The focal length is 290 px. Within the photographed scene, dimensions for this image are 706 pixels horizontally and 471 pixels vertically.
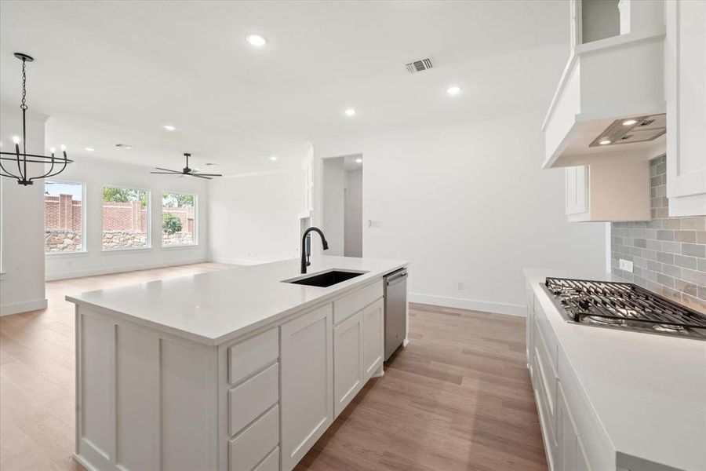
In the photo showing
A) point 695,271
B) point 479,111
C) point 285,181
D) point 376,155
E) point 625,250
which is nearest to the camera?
point 695,271

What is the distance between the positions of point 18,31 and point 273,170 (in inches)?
235

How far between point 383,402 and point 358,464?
575 millimetres

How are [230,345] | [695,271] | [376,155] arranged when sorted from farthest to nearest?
[376,155] → [695,271] → [230,345]

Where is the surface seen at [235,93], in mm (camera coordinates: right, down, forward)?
(-1380, -1675, 3414)

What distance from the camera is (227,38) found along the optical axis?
2402 mm

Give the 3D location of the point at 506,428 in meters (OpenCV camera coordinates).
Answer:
(0.95, 1.20, 1.80)

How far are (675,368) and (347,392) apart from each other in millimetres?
1536

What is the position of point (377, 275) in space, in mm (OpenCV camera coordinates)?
(189, 309, 2217)

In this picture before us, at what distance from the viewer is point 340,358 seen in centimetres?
175

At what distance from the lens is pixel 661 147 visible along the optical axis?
1549mm

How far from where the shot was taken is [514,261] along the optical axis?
3984mm

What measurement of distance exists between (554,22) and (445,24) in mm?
811

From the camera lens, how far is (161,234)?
27.4ft

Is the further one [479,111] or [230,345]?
[479,111]

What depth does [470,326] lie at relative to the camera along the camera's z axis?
3561 millimetres

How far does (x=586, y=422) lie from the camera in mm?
743

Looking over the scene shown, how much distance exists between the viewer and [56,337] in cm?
323

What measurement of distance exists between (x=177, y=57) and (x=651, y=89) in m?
3.35

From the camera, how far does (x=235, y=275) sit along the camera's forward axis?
2.06 m

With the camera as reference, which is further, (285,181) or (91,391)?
(285,181)

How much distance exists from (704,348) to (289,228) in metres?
7.73

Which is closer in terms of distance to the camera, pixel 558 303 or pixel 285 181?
pixel 558 303
